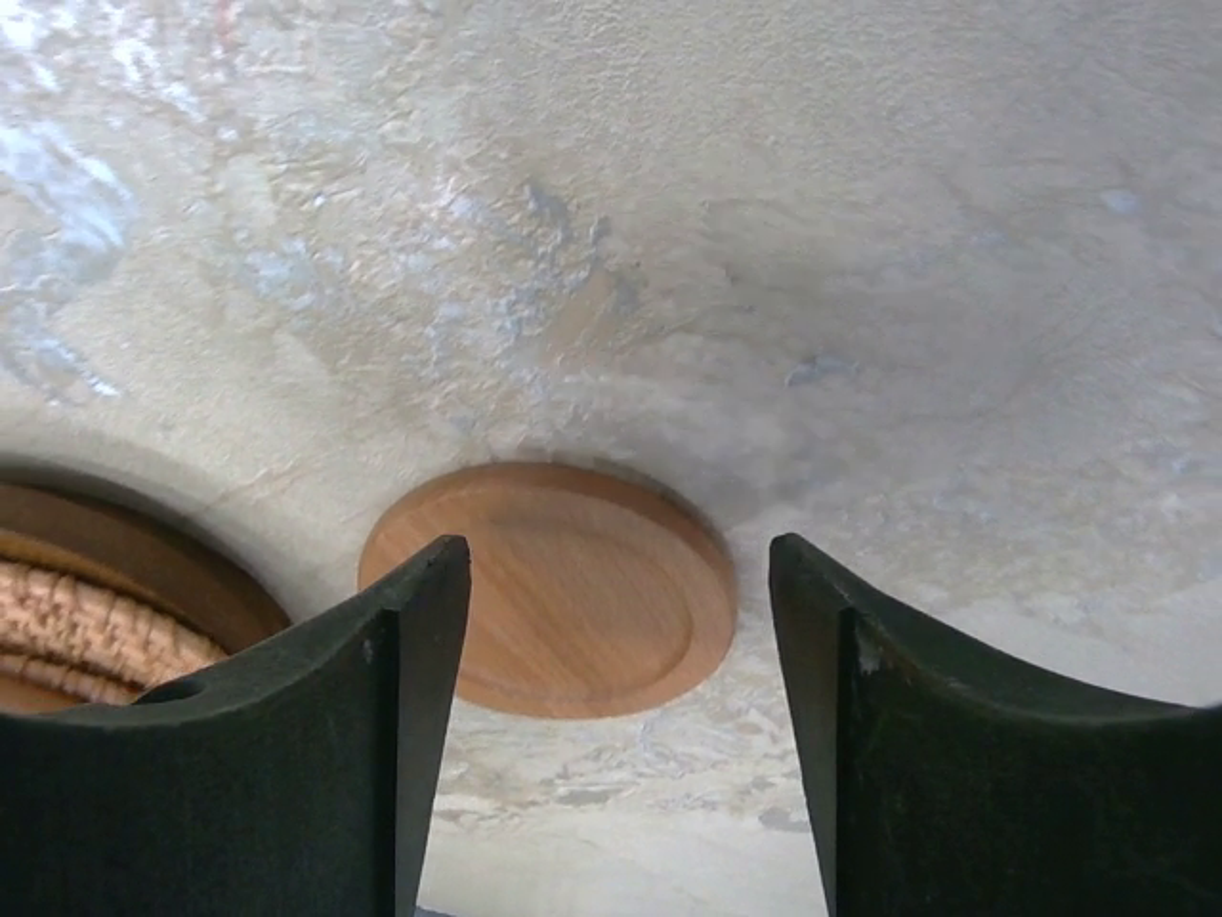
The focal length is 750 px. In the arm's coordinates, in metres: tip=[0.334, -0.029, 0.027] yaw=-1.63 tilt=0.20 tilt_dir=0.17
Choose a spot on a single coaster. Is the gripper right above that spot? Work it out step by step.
Single coaster: pixel (554, 616)
Where the gripper would land: (619, 532)
Error right in the picture ~ -0.015 m
Error up in the picture ~ -0.028 m
Picture right, in the arm's axes = (cos(yaw), sin(yaw)) = (cos(-1.63), sin(-1.63)) = (-0.059, -0.998)
Picture up, in the arm's axes = (-sin(yaw), cos(yaw)) = (0.998, -0.059)
Move = error right * picture right + error up * picture up = -0.015 * (-0.059, -0.998) + (-0.028) * (0.998, -0.059) = (-0.027, 0.017) m
Goal = tip + move = (0.334, -0.029) + (-0.027, 0.017) = (0.307, -0.012) m
Distance to move = sqrt((-0.027)**2 + 0.017**2) = 0.032 m
Lined up (within 0.02 m)? 0.032 >= 0.02, so no
